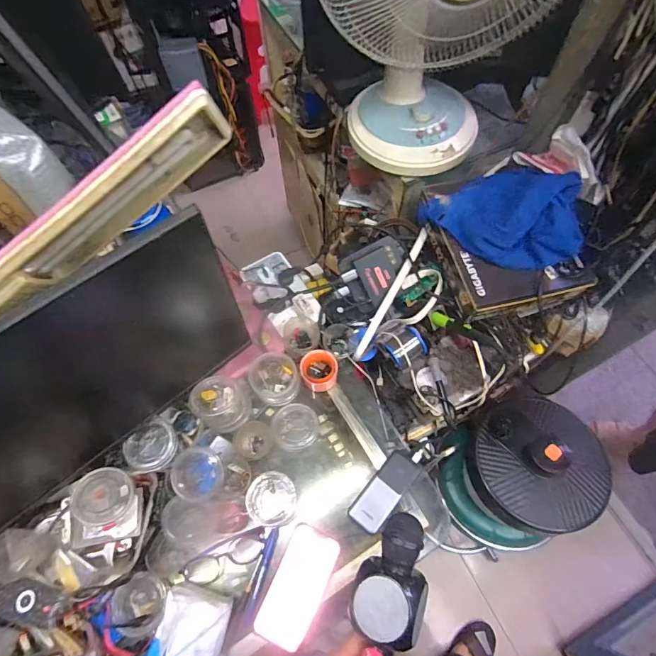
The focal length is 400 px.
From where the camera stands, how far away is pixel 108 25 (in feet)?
5.602

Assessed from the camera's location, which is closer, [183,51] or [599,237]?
[599,237]

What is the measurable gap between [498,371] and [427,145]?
18.90 inches

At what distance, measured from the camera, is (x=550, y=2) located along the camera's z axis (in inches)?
25.79

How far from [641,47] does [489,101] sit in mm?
479

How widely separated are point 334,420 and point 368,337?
18.4 centimetres

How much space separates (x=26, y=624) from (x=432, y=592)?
1.205 meters

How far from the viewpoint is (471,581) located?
1.297 m

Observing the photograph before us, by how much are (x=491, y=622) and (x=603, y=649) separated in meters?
0.312

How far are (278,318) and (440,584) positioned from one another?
115.4 cm

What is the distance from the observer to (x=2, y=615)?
528mm

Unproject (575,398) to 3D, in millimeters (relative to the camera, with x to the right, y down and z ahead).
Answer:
(1104, 323, 1718)

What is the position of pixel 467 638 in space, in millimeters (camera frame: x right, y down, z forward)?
(444, 994, 1187)

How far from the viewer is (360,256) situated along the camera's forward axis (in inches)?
29.31

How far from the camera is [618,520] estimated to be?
4.662 ft

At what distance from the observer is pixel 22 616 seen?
1.684ft

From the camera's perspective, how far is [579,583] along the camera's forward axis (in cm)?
131.2

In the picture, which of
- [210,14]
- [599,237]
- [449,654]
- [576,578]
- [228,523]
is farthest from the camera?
[210,14]

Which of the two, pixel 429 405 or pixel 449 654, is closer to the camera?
pixel 429 405

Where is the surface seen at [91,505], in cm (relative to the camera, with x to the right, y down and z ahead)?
(-33.4, 25.5, 55.6)

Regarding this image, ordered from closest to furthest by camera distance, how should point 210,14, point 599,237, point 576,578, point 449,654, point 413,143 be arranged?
point 599,237, point 413,143, point 449,654, point 576,578, point 210,14

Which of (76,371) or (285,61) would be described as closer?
(76,371)

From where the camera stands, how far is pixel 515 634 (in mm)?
1224
